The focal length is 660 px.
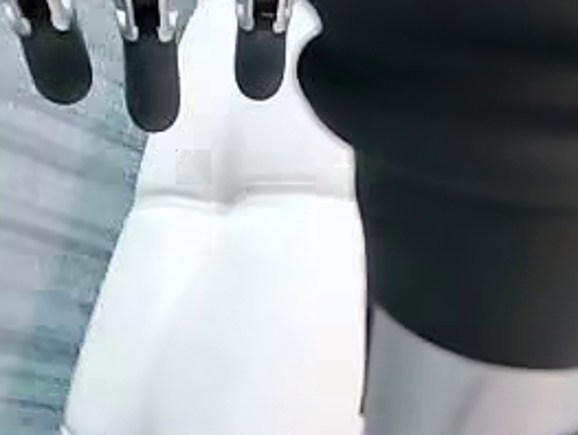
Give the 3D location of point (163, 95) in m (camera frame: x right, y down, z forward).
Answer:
(-0.036, -0.035, 0.192)

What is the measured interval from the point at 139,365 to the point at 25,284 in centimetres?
19.5

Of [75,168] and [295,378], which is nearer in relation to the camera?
[295,378]

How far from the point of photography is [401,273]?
2.57 inches

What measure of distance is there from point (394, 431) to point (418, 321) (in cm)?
1.6

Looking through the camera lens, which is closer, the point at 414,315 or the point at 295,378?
the point at 414,315

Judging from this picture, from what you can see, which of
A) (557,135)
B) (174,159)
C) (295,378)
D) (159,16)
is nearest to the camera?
(557,135)

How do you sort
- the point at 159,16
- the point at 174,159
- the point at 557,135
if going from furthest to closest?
the point at 174,159, the point at 159,16, the point at 557,135

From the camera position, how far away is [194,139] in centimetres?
56.3

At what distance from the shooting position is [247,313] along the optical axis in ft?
1.327

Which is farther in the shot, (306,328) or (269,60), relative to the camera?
(306,328)

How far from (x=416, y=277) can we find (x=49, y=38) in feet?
0.424

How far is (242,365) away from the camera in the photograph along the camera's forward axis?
0.391 meters

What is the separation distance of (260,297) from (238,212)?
0.076m

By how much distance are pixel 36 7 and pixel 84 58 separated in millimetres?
24

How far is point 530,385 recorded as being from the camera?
6.4cm

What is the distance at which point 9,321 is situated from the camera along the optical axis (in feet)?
2.012

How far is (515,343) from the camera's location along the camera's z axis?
0.203ft

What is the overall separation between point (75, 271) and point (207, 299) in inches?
10.26

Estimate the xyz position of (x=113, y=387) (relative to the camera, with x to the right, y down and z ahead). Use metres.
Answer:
(-0.140, 0.134, 0.520)

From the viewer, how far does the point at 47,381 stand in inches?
24.78

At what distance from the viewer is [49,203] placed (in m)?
0.641

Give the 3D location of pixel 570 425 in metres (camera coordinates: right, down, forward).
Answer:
(0.029, 0.021, 0.069)
